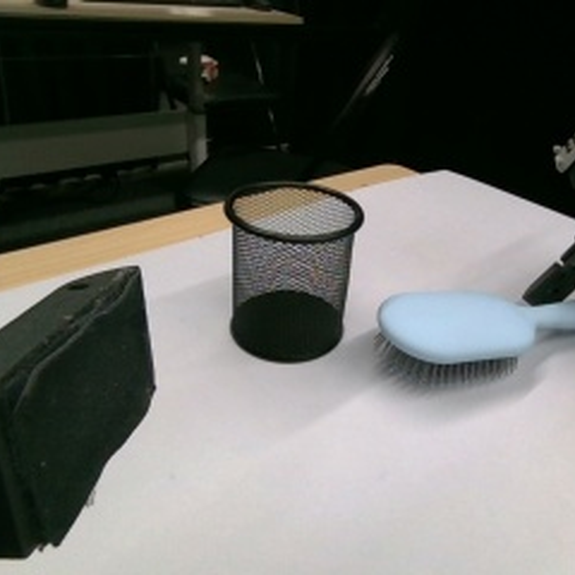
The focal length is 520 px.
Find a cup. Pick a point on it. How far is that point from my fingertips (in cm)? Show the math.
Where the fingertips would meet: pixel (408, 317), depth ≈ 11.2 cm
Cup: pixel (295, 221), depth ≈ 38.2 cm
Ahead = object depth − fingertip depth = 38.2 − 11.2 = 27.0 cm
Right of the fingertips ≈ -5.7 cm
Down from the fingertips ≈ -5.4 cm
Total distance = √(ahead² + right² + down²) = √(27.0² + (-5.7)² + (-5.4)²) = 28.1 cm
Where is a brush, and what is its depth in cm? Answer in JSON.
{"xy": [456, 336], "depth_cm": 33.6}
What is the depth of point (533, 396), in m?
0.356
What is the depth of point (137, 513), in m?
0.251
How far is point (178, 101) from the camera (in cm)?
213.6
